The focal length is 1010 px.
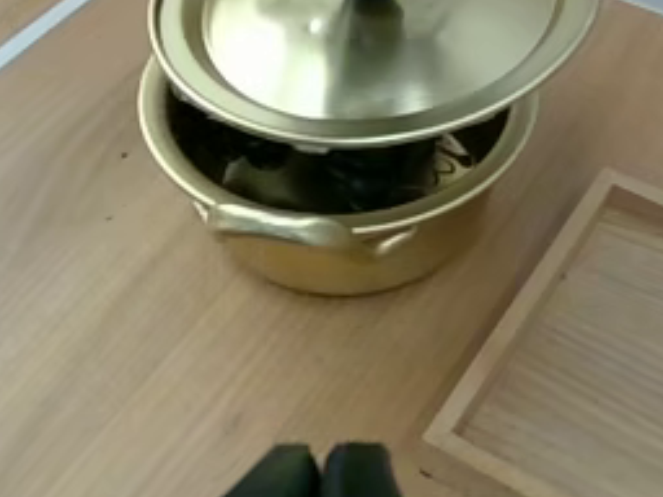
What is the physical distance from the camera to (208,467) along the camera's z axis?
1.287 feet

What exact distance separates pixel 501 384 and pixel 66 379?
0.577 ft

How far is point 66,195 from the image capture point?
1.597 feet

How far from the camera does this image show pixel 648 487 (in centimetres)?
36.2

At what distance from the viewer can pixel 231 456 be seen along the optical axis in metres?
0.395

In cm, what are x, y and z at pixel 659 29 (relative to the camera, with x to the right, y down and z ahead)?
(18.1, -12.1, 53.6)

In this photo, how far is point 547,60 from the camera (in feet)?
1.135

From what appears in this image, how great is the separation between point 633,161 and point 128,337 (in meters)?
0.248

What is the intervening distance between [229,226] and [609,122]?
0.765ft

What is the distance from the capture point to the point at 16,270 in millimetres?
460

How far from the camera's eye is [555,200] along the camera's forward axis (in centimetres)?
46.4

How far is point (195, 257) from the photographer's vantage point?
45.7 cm

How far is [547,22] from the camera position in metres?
0.361

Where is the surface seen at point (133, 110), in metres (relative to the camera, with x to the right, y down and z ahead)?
(-0.099, -0.071, 0.521)

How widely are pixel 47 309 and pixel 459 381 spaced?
179 millimetres

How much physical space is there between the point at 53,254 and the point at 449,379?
0.187m

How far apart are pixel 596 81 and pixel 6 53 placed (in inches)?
12.42

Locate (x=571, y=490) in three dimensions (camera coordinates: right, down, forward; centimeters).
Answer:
(8.8, 8.9, 36.5)
